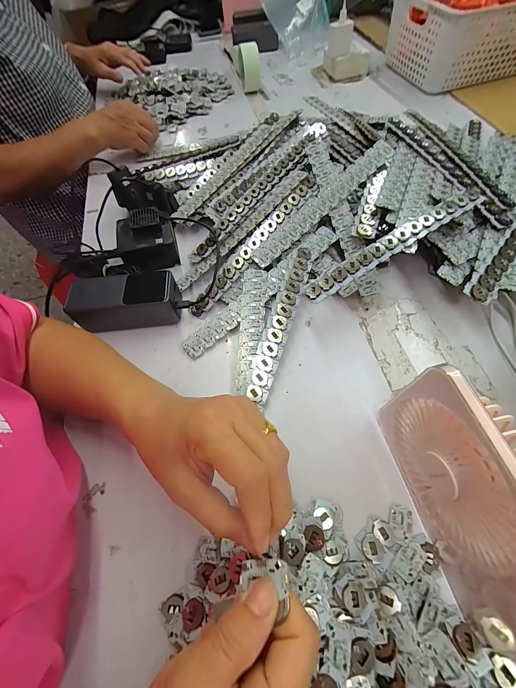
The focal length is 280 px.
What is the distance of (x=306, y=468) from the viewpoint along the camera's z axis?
0.281m

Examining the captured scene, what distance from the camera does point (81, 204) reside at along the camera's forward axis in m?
0.674

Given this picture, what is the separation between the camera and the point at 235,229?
41.2cm

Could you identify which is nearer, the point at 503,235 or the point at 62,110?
the point at 503,235

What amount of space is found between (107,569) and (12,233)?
7.189 ft

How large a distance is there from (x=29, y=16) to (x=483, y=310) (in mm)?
1033

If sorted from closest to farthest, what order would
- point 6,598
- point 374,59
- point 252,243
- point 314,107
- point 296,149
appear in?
point 6,598 < point 252,243 < point 296,149 < point 314,107 < point 374,59

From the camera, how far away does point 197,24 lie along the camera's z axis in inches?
37.42

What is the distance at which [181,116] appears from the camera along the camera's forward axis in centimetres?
65.3

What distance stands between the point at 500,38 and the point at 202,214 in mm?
683

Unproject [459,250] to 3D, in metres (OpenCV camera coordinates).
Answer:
(0.249, -0.116, 0.351)

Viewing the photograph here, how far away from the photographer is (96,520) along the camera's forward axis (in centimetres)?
26.9

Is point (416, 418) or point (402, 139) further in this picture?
point (402, 139)

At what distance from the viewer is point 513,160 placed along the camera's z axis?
41.4 cm

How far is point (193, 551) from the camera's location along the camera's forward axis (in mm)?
251

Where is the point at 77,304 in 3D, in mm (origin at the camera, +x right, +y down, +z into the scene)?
(-217, -48, 338)

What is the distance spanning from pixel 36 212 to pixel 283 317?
2.212 feet

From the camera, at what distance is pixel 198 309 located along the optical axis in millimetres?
379

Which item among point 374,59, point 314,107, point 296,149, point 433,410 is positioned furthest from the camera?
point 374,59

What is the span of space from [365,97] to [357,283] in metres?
0.589

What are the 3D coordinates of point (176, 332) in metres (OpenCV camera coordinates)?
(-0.108, -0.016, 0.370)

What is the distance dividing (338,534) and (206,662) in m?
0.156

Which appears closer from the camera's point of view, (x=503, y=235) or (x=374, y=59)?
(x=503, y=235)
